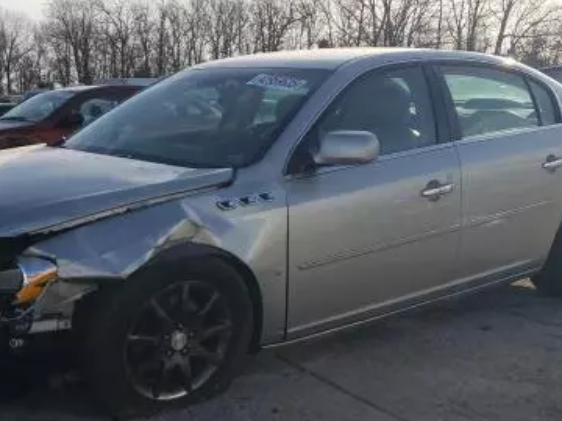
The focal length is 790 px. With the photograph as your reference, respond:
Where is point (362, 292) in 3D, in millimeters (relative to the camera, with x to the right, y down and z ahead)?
(408, 413, 4042)

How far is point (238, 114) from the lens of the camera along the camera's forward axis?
13.6ft

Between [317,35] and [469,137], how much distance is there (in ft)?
235

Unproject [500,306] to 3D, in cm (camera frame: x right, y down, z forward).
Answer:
(142, 63, 534)

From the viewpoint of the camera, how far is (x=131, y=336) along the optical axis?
320 cm

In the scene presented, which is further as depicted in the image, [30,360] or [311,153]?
[311,153]

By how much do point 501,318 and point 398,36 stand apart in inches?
2535

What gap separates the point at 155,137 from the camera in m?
4.15

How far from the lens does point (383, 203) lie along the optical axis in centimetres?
403

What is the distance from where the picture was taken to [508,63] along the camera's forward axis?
5215 mm

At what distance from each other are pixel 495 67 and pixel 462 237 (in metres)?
1.21

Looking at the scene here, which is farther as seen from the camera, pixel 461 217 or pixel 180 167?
pixel 461 217

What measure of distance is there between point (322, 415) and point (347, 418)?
111mm

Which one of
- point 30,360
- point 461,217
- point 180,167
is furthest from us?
point 461,217

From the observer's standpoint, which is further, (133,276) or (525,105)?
(525,105)

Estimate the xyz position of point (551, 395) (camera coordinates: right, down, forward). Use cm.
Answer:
(126, 87, 385)

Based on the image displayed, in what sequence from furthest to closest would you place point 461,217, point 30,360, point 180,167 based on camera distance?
1. point 461,217
2. point 180,167
3. point 30,360

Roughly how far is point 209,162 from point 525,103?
2.33 m

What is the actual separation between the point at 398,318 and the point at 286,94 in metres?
1.70

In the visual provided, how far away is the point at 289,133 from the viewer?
383 cm

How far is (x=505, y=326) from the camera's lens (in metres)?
4.90

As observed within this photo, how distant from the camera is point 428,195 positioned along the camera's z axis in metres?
4.23

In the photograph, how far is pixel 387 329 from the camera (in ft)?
15.6
